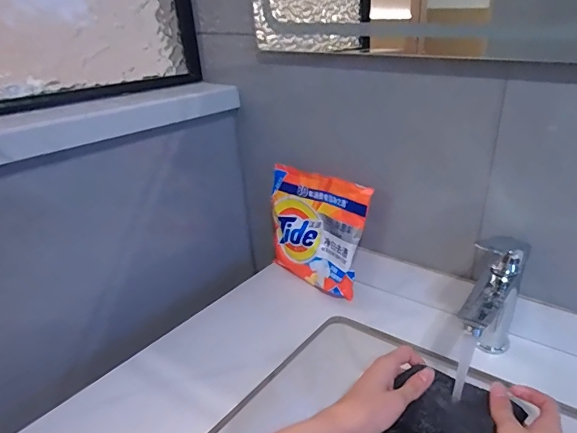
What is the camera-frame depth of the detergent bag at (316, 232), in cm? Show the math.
Opposite edges: (335, 177), (313, 286)
Real span parallel to the image plane ≈ 17.7 cm
Span in pixels = √((335 − 313)² + (286 − 177)²) = 111 px
Focal length ≈ 430 px
Depth = focal length × real span / span in pixels = 430 × 17.7 / 111 = 68.6 cm
